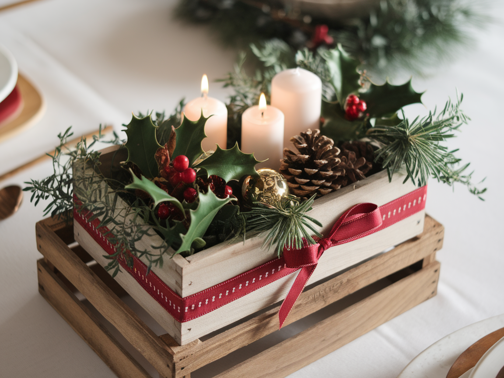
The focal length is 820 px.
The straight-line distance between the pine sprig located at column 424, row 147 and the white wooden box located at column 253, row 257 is 19.9 cm.
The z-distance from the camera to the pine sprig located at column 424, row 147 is 77.9 cm.
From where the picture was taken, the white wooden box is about 72.3 cm away.
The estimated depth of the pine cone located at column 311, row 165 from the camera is 78.0 cm.
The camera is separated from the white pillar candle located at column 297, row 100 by 83.0 cm.
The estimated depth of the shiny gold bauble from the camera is 74.8 cm.
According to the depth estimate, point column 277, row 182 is 75.1 cm from the camera.
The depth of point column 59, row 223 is 83.6 cm.
